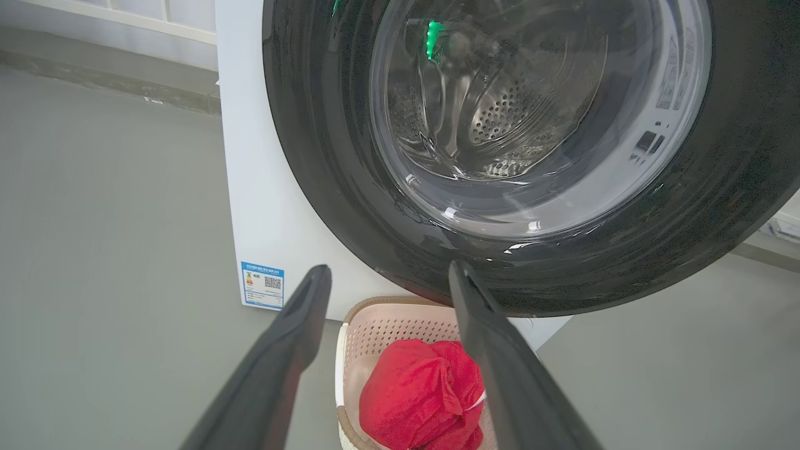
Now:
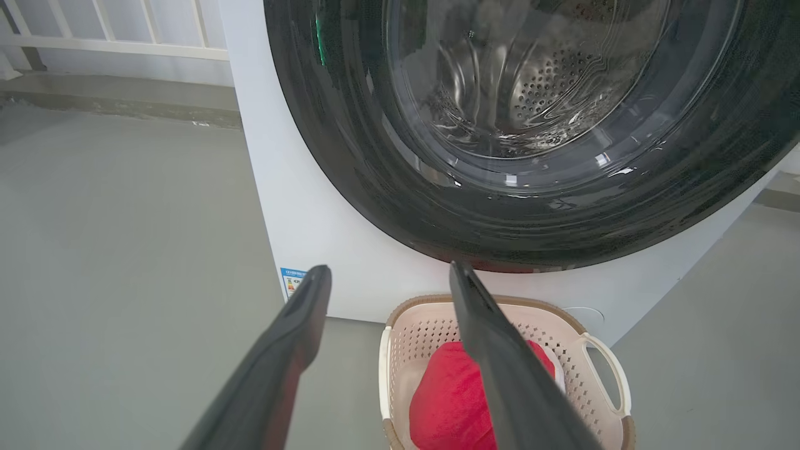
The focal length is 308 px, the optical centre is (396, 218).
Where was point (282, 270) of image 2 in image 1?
[243, 264]
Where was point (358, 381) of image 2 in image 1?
[309, 374]
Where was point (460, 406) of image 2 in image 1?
[407, 396]
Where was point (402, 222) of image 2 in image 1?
[368, 226]
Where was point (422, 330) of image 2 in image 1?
[375, 328]
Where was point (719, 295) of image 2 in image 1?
[627, 308]
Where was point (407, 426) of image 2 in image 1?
[357, 414]
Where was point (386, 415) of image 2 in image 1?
[340, 403]
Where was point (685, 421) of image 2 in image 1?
[592, 413]
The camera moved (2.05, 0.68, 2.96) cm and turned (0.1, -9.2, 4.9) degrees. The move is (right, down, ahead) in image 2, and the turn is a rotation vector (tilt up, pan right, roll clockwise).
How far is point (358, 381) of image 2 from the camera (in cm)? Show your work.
Same point in image 1: (309, 374)
Lens distortion: small
Corrected for the turn = (309, 374) rotated by (-0.1, 9.2, -4.9) degrees = (374, 375)
Shift in x = 374 - 358 = 16 px
Pixels from centre = 374 - 396 = -22 px
Depth = (focal length * move right - pixels from centre * move ahead) / shift = (308 * 2.05 - (-22) * 2.96) / 16 = (631.4 - (-65.12)) / 16 = 696.52 / 16 = 43.5 cm
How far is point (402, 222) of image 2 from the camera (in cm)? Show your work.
Same point in image 1: (368, 226)
Lens distortion: small
Corrected for the turn = (368, 226) rotated by (-0.1, 9.2, -4.9) degrees = (418, 227)
Shift in x = 418 - 402 = 16 px
Pixels from centre = 418 - 396 = 22 px
Depth = (focal length * move right - pixels from centre * move ahead) / shift = (308 * 2.05 - 22 * 2.96) / 16 = (631.4 - 65.12) / 16 = 566.28 / 16 = 35.4 cm
